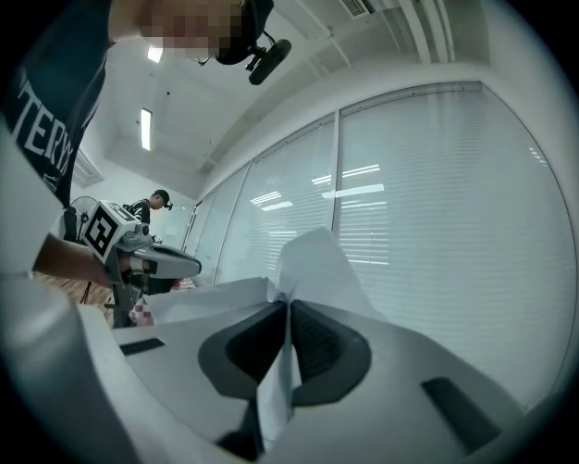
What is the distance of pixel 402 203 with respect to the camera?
43.8 cm

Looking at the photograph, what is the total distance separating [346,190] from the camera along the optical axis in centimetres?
62.4

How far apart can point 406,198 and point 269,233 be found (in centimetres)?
73.3

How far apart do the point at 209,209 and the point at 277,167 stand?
5.167 ft

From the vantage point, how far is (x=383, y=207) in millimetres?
487

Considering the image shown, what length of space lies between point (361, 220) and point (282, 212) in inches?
18.62

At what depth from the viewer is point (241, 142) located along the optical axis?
7.036 ft

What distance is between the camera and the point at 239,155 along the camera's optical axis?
1.926m

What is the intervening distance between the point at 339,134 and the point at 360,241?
695 mm

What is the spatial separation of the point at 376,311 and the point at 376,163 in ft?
2.039

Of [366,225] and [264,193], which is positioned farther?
[264,193]

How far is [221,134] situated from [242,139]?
19.23 inches

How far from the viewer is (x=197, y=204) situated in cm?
307.5

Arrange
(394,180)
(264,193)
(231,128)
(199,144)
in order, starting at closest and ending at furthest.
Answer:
(394,180)
(264,193)
(231,128)
(199,144)

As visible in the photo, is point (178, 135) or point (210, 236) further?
point (178, 135)

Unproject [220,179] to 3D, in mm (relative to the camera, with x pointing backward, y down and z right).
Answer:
(-2138, -890, -1166)

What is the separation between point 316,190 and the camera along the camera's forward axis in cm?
73.6

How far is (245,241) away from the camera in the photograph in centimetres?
103.2

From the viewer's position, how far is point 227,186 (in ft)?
5.903

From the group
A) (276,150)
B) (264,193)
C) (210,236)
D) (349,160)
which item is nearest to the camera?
(349,160)

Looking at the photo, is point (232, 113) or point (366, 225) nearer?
point (366, 225)

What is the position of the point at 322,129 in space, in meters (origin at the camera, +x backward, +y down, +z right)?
(-0.898, -0.776, 0.248)

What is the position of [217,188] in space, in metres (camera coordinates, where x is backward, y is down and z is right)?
(-2.191, -0.746, -1.234)
